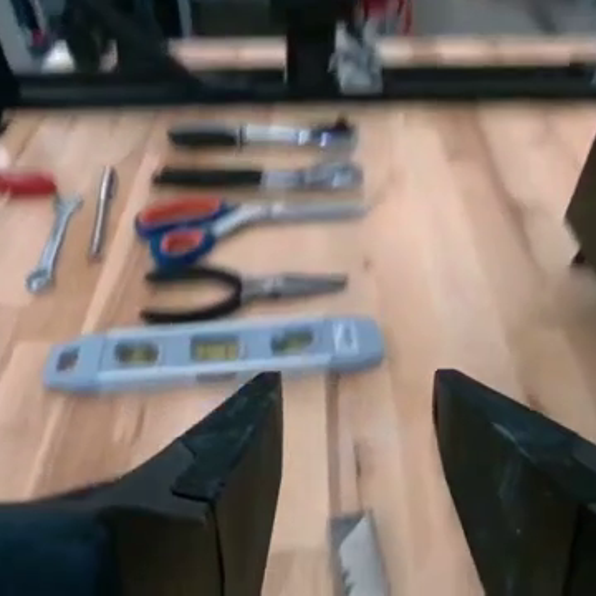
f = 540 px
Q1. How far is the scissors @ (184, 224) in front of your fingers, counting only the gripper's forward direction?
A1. 0.358 m.

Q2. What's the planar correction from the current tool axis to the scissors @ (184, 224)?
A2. 0.117 m left; 0.045 m down.

